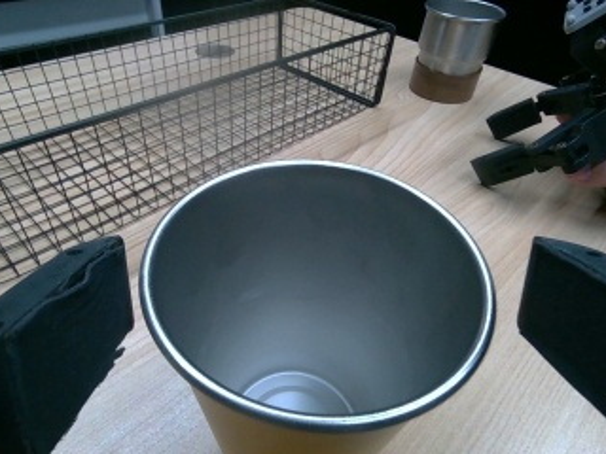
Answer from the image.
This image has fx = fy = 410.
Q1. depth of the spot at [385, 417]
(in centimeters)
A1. 7

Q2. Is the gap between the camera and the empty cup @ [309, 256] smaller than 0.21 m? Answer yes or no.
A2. Yes.

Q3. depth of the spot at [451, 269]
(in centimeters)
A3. 12

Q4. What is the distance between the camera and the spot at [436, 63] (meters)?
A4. 0.42

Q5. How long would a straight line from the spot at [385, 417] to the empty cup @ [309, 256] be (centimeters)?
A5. 8

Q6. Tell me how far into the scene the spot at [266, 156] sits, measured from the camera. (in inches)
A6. 13

